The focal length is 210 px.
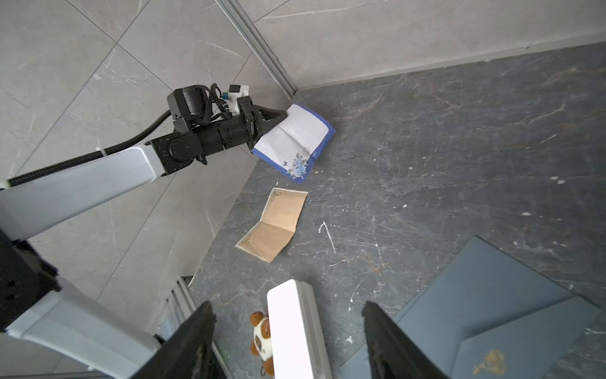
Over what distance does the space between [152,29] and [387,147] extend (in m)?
0.609

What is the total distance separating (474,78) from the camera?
0.383 meters

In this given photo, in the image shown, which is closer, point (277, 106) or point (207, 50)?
point (207, 50)

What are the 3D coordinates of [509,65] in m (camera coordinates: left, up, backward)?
(-0.366, 0.195, -0.356)

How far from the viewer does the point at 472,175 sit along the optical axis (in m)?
0.318

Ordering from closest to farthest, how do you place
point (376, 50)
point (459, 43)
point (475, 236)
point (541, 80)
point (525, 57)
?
point (475, 236) < point (541, 80) < point (525, 57) < point (459, 43) < point (376, 50)

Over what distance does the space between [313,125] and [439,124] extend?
0.236 metres

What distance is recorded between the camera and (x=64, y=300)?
0.267 m

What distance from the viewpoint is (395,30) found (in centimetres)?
45.6

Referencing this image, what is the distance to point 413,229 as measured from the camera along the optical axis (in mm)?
334

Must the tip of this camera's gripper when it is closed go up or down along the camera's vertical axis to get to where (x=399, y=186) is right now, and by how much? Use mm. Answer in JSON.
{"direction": "up", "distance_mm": 57}

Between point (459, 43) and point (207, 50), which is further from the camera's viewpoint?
point (207, 50)

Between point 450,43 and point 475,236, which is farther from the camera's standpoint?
point 450,43

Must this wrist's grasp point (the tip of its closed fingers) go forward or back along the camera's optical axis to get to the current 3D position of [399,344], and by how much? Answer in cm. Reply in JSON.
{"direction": "back", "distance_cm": 3.2}

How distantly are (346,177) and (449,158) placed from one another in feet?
0.593

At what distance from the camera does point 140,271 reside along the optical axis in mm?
605

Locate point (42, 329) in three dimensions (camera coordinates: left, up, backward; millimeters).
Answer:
(288, -150, -244)

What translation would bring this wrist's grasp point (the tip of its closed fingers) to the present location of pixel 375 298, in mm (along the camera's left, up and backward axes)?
(-128, -104, -230)

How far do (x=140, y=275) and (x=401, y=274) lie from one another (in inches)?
26.51

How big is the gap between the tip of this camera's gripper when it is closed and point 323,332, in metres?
0.309

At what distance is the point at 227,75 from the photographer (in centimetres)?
65.2

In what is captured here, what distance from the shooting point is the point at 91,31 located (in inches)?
17.79

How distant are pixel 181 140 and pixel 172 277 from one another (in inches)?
19.41

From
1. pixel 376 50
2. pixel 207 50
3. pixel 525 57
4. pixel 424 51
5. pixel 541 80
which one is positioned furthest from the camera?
pixel 207 50

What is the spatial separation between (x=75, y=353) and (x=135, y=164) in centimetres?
23.7

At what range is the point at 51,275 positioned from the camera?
271 mm

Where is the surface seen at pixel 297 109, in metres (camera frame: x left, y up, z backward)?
(-0.012, 0.169, -0.476)
